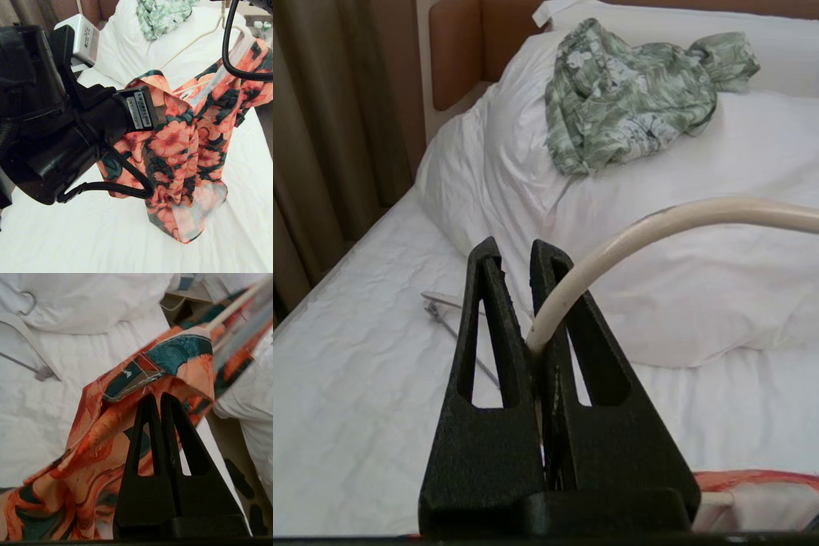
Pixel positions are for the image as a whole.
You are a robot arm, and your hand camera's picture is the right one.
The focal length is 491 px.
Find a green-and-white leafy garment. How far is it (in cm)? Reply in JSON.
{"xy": [634, 91], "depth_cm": 91.0}
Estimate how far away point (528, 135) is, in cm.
96.6
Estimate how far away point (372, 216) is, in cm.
216.5
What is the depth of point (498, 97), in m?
1.10
